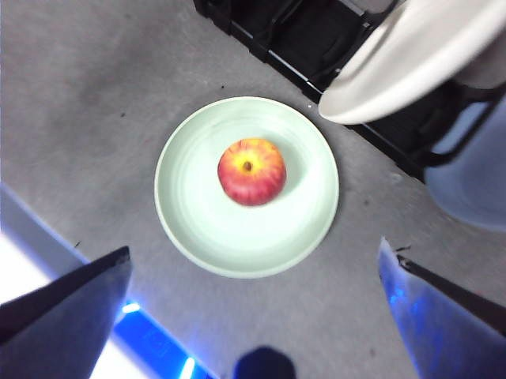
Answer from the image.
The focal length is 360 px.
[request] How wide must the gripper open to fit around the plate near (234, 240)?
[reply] Approximately 19.8 centimeters.
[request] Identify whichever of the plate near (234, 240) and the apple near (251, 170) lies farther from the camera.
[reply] The farther one is the plate.
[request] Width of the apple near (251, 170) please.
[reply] I'd say 6.7 centimeters.
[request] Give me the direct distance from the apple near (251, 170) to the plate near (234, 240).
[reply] Looks like 9.6 centimeters.
